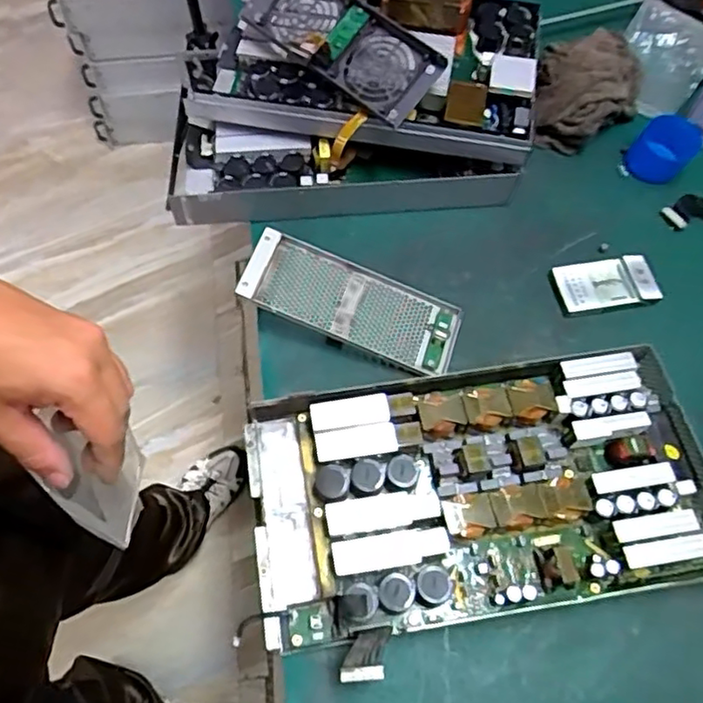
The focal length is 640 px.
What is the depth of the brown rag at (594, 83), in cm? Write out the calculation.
Opposite edges: (582, 35), (582, 150)
Physical size ≈ 14.3 cm
Size in pixels = 150 − 35 = 115 px
Depth = focal length × physical size / size in pixels = 640 × 14.3 / 115 = 79.6 cm
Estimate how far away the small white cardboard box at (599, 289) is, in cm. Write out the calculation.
Opposite edges: (556, 292), (654, 276)
Physical size ≈ 10.6 cm
Size in pixels = √((654 − 556)² + (292 − 276)²) = 99 px
Depth = focal length × physical size / size in pixels = 640 × 10.6 / 99 = 68.5 cm
